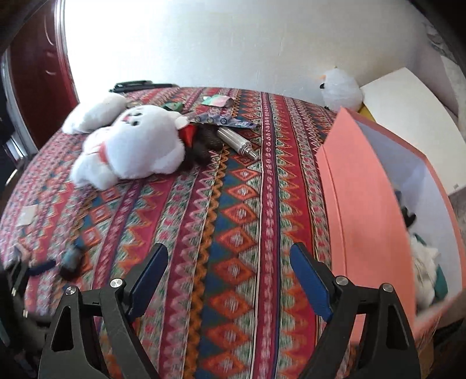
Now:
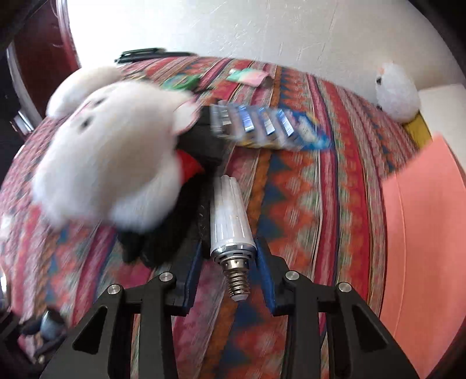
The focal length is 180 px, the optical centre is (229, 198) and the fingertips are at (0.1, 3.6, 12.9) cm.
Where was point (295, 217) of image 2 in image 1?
[246, 174]
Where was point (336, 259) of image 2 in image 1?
[277, 193]
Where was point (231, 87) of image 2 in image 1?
[205, 108]
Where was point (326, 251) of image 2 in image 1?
[269, 189]
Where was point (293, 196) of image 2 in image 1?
[245, 164]
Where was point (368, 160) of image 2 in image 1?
[304, 142]
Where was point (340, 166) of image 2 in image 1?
[277, 147]
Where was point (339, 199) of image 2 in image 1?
[277, 164]
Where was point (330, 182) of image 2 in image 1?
[269, 156]
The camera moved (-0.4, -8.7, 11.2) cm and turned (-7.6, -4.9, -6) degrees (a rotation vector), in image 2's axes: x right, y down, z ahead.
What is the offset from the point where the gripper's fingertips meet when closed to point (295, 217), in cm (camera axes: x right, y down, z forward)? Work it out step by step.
Same point in image 1: (246, 174)
Lens distortion: small
Corrected for the turn = (246, 174) rotated by (7.6, 4.9, 6) degrees = (266, 152)
Parallax in y = 152 - 217 = -65 px
Pixels from centre = 152 - 198 = -46 px
Depth = (focal length · move down - pixels from centre · move ahead) / parallax = (180 · (-8.7) - (-46) · 11.2) / (-65) = (-1566 - (-515.2)) / (-65) = -1050.8 / (-65) = 16.2 cm
Right of the camera ≈ 6.3 cm
Down from the camera ≈ 1.8 cm
From the fingertips = (right, down, depth) - fingertips = (6.3, 1.8, 16.2) - (0.1, 3.6, 12.9) = (6.2, -1.8, 3.3) cm
Would closing now pinch that exact spot? no
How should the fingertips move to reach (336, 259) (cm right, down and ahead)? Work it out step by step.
Same point in image 1: (277, 193)
Lens distortion: too large to triangulate
Estimated depth ≈ 13.5 cm
Right of the camera ≈ 9.7 cm
Down from the camera ≈ 5.5 cm
From the fingertips = (right, down, depth) - fingertips = (9.7, 5.5, 13.5) - (0.1, 3.6, 12.9) = (9.6, 1.9, 0.6) cm
Would closing now pinch that exact spot? no
